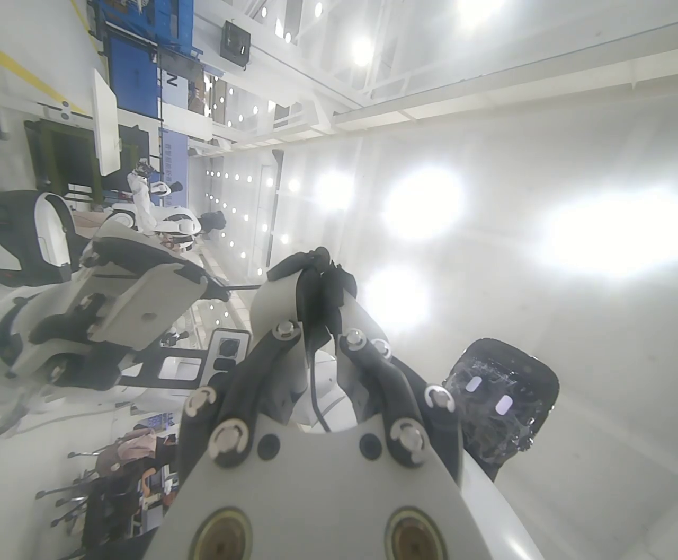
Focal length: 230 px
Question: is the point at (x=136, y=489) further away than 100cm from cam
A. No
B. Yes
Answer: B. Yes

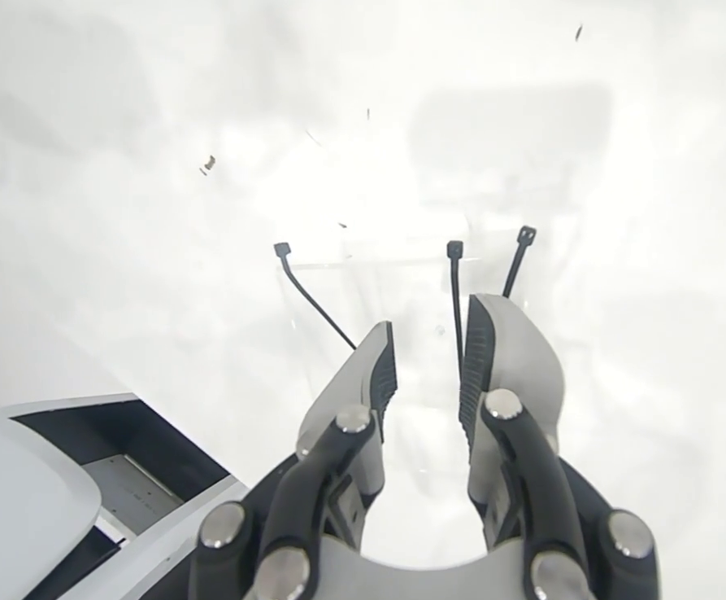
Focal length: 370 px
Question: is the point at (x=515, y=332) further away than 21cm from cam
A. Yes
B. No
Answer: B. No

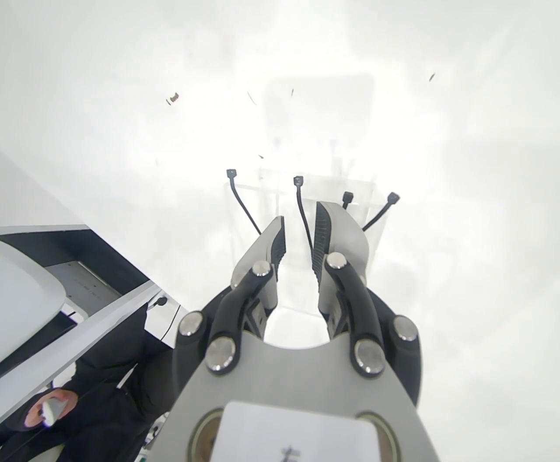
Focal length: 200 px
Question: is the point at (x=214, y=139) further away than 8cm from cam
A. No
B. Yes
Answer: B. Yes

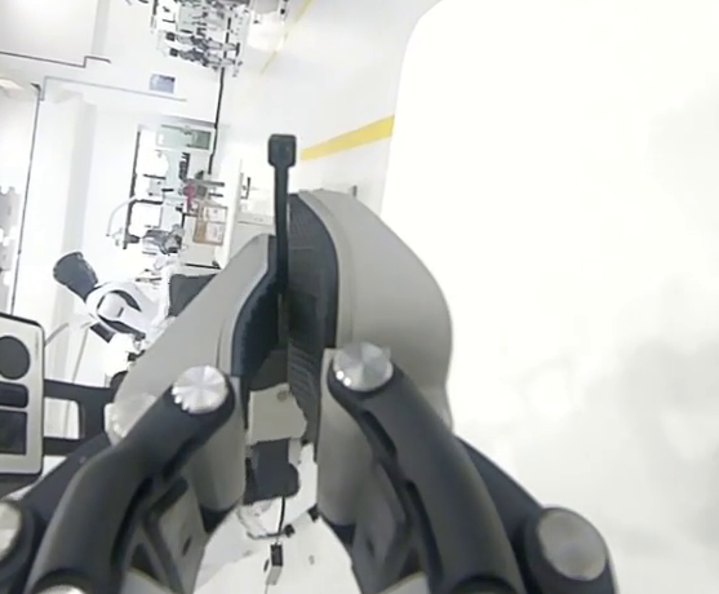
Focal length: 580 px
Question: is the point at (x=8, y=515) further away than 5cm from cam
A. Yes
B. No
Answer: A. Yes

